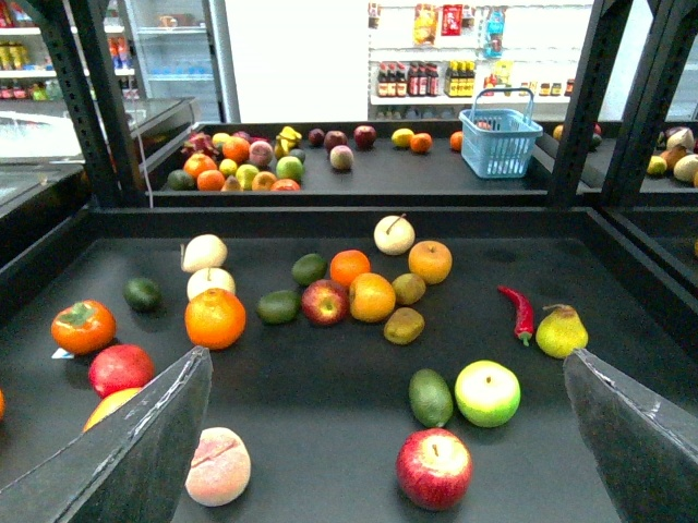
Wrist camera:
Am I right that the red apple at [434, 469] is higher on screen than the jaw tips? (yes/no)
no

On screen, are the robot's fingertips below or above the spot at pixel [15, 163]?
below

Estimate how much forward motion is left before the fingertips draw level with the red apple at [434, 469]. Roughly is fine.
approximately 21 centimeters

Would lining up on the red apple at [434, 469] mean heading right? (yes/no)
yes

